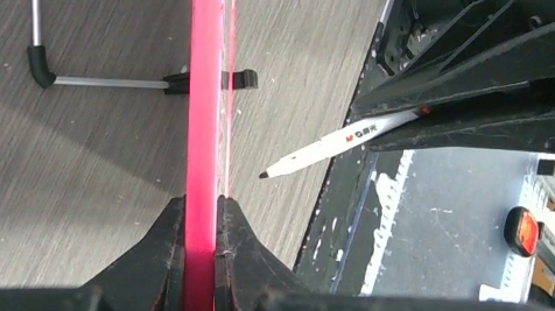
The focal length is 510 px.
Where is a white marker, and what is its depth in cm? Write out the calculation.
Location: (358, 133)
Edges: (260, 178), (403, 112)
Size in pixels = √((403 - 260)² + (178 - 112)²) = 157 px
Actual size ≈ 7.2 cm
Distance = focal length × actual size / size in pixels = 510 × 7.2 / 157 = 23.4 cm
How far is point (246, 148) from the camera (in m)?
0.422
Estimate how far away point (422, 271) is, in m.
0.608
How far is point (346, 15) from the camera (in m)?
0.506
